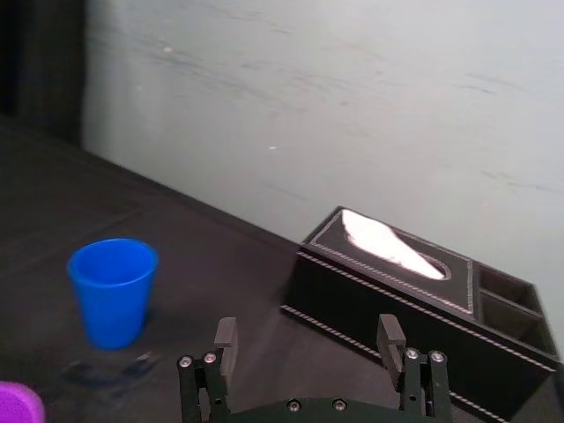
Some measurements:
<question>How far away from the viewer does the purple cup @ column 18, row 406 sit (meters)? Answer in a sentence.</question>
<answer>The estimated depth of the purple cup @ column 18, row 406 from the camera is 0.186 m.</answer>
<question>Kindly provide the distance between the blue cup @ column 113, row 289 and the purple cup @ column 18, row 406. [meters] Answer in a sentence.</question>
<answer>Measured point to point, the blue cup @ column 113, row 289 and the purple cup @ column 18, row 406 are 0.091 m apart.</answer>
<question>I'm trying to tell which is farther from the camera, the black tissue box @ column 414, row 312 or the blue cup @ column 113, row 289. Answer in a sentence.</question>
<answer>Looking at the black tissue box @ column 414, row 312 and the blue cup @ column 113, row 289, the one further back is the black tissue box.</answer>
<question>Can you tell if pixel column 167, row 342 is more than 0.7 m away from the camera?</question>
<answer>no</answer>
<question>What's the depth to pixel column 167, row 163 (meters)? Answer in a sentence.</question>
<answer>Seen from the camera, pixel column 167, row 163 lies at a depth of 0.927 m.</answer>
<question>Is pixel column 379, row 131 farther from the camera than pixel column 418, row 259?</question>
<answer>yes</answer>
<question>i need the depth for pixel column 214, row 44
[meters] Answer in a sentence.</question>
<answer>The camera is separated from pixel column 214, row 44 by 0.754 m.</answer>
<question>Looking at this photo, what's the depth of pixel column 86, row 152 (meters)? Answer in a sentence.</question>
<answer>Seen from the camera, pixel column 86, row 152 lies at a depth of 0.644 m.</answer>
